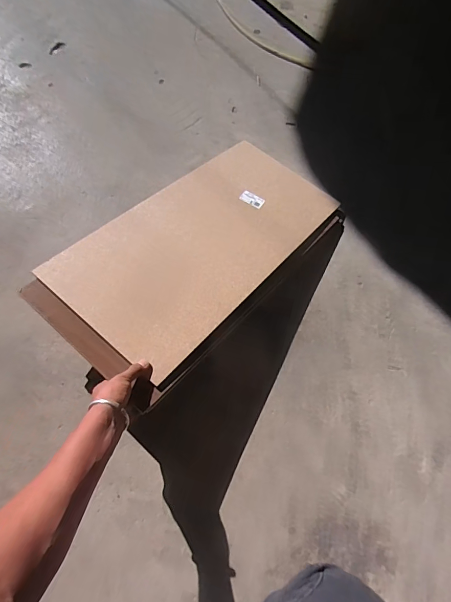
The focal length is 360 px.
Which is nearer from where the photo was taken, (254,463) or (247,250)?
(254,463)

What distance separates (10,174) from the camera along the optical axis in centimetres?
99.8

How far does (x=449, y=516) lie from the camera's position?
705mm

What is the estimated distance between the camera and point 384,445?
758mm

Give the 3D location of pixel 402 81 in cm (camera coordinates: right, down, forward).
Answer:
(54.2, -67.2, 111.0)

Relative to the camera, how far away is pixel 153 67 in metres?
1.19

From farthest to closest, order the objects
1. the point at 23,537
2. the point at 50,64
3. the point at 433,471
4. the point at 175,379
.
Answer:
the point at 50,64 → the point at 433,471 → the point at 175,379 → the point at 23,537

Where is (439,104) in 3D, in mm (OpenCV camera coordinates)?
(606, -555, 1025)

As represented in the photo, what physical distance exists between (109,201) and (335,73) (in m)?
0.84

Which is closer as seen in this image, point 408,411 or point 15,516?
point 15,516

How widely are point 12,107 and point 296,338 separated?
3.577 feet

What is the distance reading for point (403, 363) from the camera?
0.83 meters

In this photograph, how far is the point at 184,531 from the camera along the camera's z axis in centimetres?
67.1

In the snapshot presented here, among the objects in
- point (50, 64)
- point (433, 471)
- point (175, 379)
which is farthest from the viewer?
point (50, 64)

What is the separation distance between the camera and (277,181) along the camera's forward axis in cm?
97.6

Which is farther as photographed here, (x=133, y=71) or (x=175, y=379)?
(x=133, y=71)

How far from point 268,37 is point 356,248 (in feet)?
2.88

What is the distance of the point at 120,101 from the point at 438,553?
1.38 meters

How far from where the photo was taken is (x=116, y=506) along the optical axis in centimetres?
67.4

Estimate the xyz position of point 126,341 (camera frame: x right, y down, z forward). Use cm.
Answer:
(-18.7, 7.6, 68.2)

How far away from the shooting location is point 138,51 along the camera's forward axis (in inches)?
47.99

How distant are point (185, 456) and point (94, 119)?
971 mm

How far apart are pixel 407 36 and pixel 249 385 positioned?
122.8 cm
